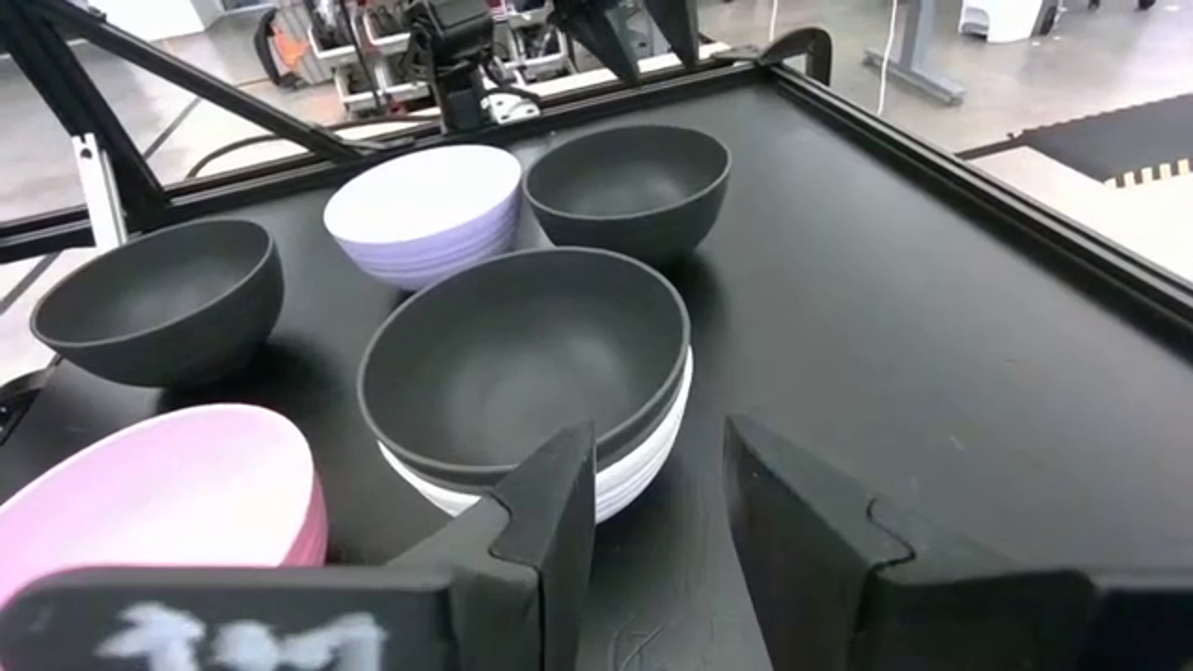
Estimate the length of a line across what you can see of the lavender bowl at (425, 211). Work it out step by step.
Real size ≈ 14.4 cm
Edges: (343, 252), (521, 171)
Apparent size = √((521 − 343)² + (252 − 171)²) = 196 px
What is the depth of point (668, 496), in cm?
30.2
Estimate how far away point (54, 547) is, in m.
0.27
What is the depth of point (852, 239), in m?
0.44
